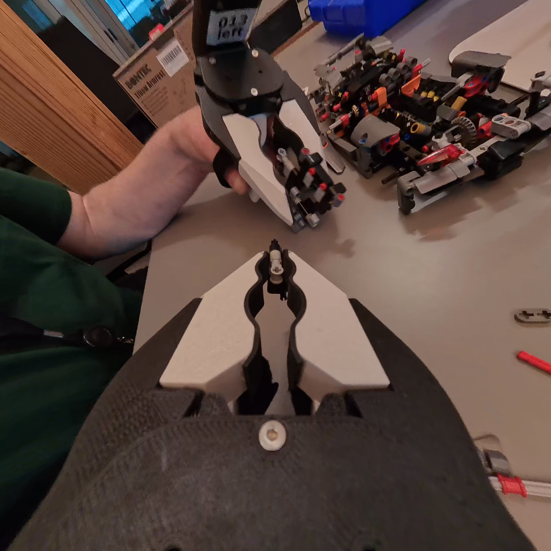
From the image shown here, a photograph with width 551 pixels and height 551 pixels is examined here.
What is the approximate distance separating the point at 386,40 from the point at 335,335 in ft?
1.141

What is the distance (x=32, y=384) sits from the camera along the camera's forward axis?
0.222 meters

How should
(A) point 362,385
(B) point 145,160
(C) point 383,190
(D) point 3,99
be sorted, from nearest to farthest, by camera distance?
(A) point 362,385, (C) point 383,190, (B) point 145,160, (D) point 3,99

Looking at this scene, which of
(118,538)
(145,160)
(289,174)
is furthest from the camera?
(145,160)

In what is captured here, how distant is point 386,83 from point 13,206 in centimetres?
41.9

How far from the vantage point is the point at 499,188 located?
0.570 feet

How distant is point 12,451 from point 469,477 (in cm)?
32.4

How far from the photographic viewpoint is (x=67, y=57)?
900 mm

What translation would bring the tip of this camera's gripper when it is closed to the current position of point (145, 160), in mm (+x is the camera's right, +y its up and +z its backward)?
(-179, 143, -165)

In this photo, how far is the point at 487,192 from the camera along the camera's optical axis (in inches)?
6.93

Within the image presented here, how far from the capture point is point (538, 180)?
0.538 ft

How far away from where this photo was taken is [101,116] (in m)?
0.599

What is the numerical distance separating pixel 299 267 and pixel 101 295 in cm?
31.3

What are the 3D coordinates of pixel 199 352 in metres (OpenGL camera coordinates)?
(-0.024, -0.024, -0.072)

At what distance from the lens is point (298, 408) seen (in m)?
0.164

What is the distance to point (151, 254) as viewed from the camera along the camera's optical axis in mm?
364

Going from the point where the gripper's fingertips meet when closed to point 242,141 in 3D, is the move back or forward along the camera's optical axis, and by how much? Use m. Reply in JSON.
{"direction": "forward", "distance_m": 0.036}

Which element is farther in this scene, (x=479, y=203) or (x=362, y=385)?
(x=479, y=203)

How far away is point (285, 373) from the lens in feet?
0.592

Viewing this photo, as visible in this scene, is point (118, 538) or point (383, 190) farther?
point (383, 190)

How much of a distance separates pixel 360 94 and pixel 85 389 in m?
0.436

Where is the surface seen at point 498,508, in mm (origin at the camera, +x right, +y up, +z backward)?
(42, -44, -43)

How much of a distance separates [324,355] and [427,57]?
40.8 cm

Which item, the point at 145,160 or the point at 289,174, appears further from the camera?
the point at 145,160

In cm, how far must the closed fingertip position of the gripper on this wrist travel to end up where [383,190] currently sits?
14.2

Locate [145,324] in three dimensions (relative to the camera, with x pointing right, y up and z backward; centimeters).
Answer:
(-16.1, -6.1, -28.8)

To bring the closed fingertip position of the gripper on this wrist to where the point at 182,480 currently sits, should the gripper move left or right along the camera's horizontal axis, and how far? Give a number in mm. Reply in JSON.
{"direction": "left", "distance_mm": 18}
